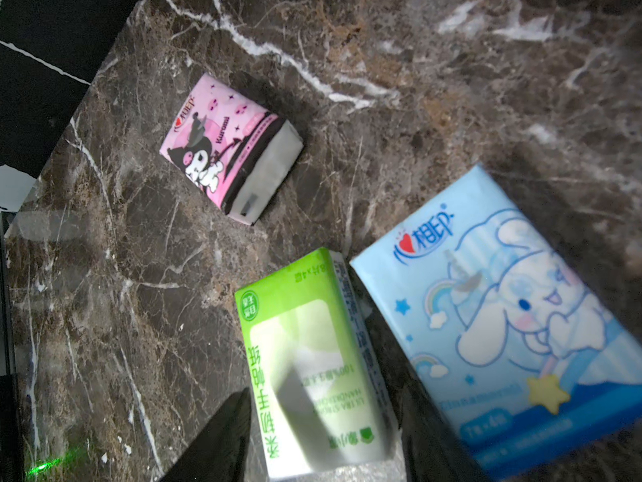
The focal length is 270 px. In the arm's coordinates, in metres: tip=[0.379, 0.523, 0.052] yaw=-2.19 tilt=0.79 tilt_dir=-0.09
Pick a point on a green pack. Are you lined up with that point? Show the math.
Green pack: at (308, 354)
Going straight down, the gripper lands at: (326, 399)
Gap right in the image ≈ -0.008 m
Gap up in the image ≈ 0.014 m
Image right, in the arm's axes = (cos(yaw), sin(yaw)) = (cos(-2.19), sin(-2.19)) = (-0.580, -0.814)
Image up, in the arm's axes = (-sin(yaw), cos(yaw)) = (0.814, -0.580)
Move = gap right * image right + gap up * image up = -0.008 * (-0.580, -0.814) + 0.014 * (0.814, -0.580) = (0.016, -0.002) m
Goal = tip + move = (0.379, 0.523) + (0.016, -0.002) = (0.395, 0.521) m
Distance to move = sqrt(0.016^2 + (-0.002)^2) = 0.016 m
Lined up (within 0.02 m)? 0.016 < 0.02, so yes
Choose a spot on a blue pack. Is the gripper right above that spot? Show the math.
Blue pack: at (503, 325)
Going straight down, the gripper lands at: (326, 399)
Gap right in the image ≈ 0.056 m
Gap up in the image ≈ 0.026 m
Image right, in the arm's axes = (cos(yaw), sin(yaw)) = (cos(-2.19), sin(-2.19)) = (-0.580, -0.814)
Image up, in the arm's axes = (-sin(yaw), cos(yaw)) = (0.814, -0.580)
Move = gap right * image right + gap up * image up = 0.056 * (-0.580, -0.814) + 0.026 * (0.814, -0.580) = (-0.011, -0.061) m
Goal = tip + move = (0.379, 0.523) + (-0.011, -0.061) = (0.368, 0.462) m
Distance to move = sqrt((-0.011)^2 + (-0.061)^2) = 0.062 m
Lined up (within 0.02 m)? 0.062 >= 0.02, so no
